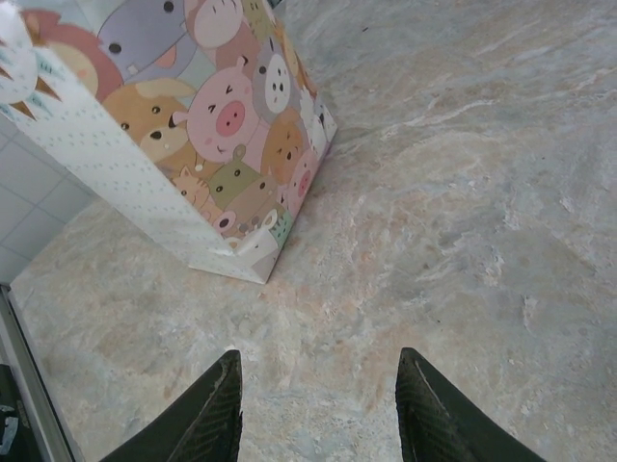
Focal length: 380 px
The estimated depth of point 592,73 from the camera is 13 inches.
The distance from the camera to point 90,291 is 19 inches.
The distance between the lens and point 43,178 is 24 inches.
